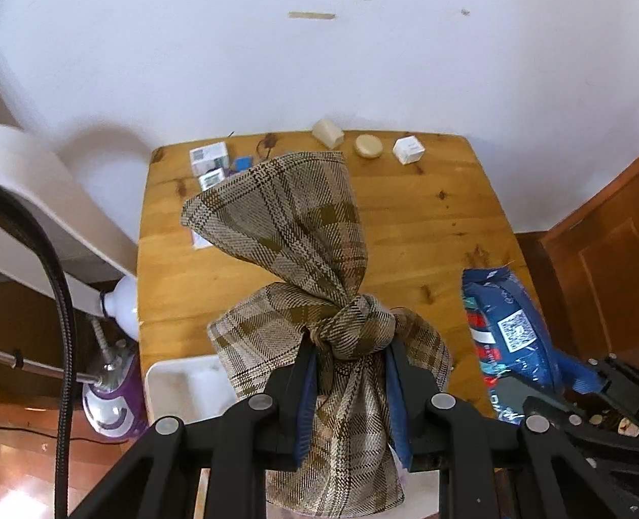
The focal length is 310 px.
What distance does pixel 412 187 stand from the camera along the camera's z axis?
0.50 m

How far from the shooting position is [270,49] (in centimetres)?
36.0

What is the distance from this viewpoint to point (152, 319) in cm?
35.6

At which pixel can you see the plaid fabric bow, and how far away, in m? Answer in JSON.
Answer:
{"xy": [319, 279], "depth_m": 0.111}

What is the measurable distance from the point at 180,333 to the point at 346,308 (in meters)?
0.32

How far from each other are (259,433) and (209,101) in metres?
0.49

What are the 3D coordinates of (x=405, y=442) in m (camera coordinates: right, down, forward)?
(0.020, 0.045, 0.065)

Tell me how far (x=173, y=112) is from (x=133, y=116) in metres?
0.07

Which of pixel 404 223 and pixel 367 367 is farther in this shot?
pixel 404 223

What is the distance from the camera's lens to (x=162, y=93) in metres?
0.39

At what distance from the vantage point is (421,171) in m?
0.52

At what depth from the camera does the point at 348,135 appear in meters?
0.53

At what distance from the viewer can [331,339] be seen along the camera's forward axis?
0.10m

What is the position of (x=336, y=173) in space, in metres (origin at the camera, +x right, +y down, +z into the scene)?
(0.006, -0.033, 0.118)

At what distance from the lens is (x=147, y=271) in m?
0.38

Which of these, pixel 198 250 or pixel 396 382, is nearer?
pixel 396 382

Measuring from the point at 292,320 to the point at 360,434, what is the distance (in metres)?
0.05

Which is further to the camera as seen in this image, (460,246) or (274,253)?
(460,246)
